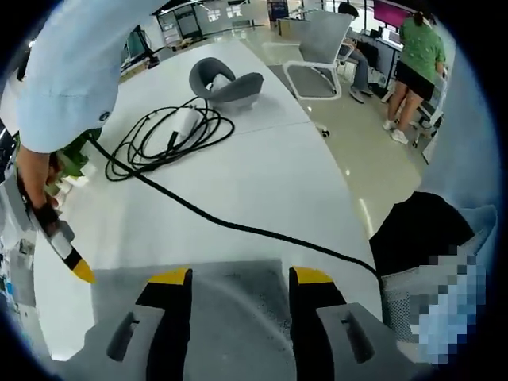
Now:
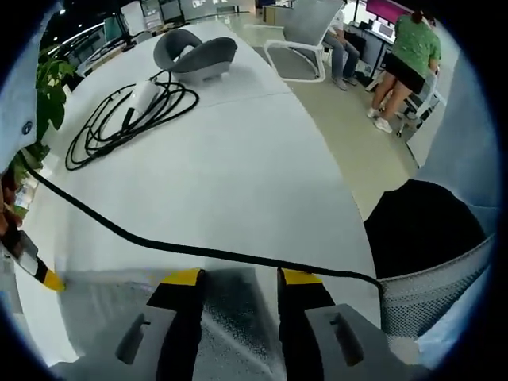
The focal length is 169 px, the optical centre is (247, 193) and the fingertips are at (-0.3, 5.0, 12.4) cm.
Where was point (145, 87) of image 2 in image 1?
[187, 114]
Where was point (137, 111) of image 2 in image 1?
[181, 135]
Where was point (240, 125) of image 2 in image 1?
[270, 152]
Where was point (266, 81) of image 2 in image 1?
[289, 110]
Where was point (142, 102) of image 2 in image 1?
[185, 128]
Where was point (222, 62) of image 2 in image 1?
[253, 94]
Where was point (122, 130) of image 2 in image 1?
[168, 150]
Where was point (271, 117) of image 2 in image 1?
[295, 145]
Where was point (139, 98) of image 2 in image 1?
[183, 124]
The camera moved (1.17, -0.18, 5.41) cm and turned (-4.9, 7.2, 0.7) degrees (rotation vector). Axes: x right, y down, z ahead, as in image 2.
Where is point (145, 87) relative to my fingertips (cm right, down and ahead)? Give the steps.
Same point in image 1: (187, 114)
Lens distortion: too large to triangulate
Depth: about 18.2 cm
Right of the camera: about -15.4 cm
Down from the camera: about -15.9 cm
Offset = (right, down, depth) - fingertips = (-15.4, -15.9, 18.2) - (-0.3, 5.0, 12.4) = (-15.1, -20.9, 5.8) cm
Would closing now pinch that exact spot? no
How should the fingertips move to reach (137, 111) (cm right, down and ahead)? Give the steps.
Same point in image 1: (181, 135)
Lens distortion: too large to triangulate
Depth: about 19.5 cm
Right of the camera: about -16.8 cm
Down from the camera: about -12.5 cm
Offset = (right, down, depth) - fingertips = (-16.8, -12.5, 19.5) - (-0.3, 5.0, 12.4) = (-16.5, -17.5, 7.1) cm
Would closing now pinch that exact spot? no
